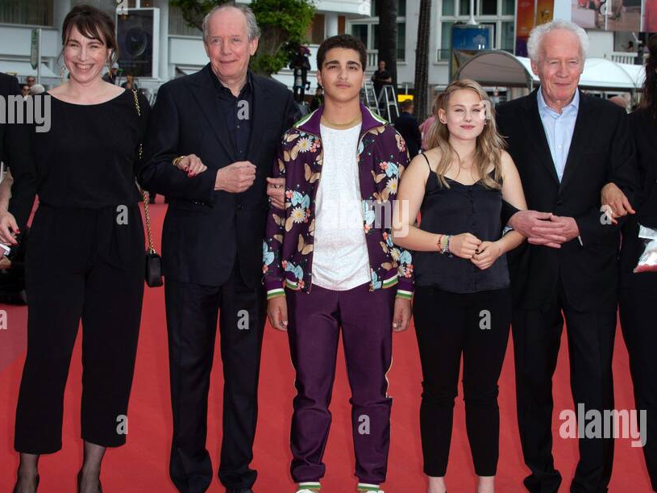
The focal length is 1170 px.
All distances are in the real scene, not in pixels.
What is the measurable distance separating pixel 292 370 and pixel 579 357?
144 inches

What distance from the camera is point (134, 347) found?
533cm

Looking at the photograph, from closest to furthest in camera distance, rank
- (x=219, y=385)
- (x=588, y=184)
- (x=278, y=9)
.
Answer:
(x=588, y=184)
(x=219, y=385)
(x=278, y=9)

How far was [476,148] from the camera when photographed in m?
5.11

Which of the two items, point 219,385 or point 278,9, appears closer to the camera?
point 219,385

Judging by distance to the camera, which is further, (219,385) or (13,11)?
(13,11)

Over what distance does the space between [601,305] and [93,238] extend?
7.30ft

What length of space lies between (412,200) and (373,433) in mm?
1050

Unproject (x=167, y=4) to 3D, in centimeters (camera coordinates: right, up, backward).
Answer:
(-635, 953, -4625)

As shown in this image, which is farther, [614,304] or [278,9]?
[278,9]

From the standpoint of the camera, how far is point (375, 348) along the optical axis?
5157mm

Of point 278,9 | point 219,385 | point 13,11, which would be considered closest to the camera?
point 219,385

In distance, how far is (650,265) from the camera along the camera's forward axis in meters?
4.96

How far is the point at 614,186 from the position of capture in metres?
4.97

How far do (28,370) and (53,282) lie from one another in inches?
16.6

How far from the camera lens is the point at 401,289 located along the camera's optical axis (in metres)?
5.17

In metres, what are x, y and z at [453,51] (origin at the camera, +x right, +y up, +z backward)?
(2.82, 4.40, -26.28)

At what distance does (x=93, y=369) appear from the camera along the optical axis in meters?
5.24

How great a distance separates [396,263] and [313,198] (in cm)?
46

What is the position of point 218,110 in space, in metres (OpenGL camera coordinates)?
(-0.49, 0.61, -5.21)

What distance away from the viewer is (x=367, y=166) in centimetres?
506

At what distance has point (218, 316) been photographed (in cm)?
545

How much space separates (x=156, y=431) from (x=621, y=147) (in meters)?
3.23
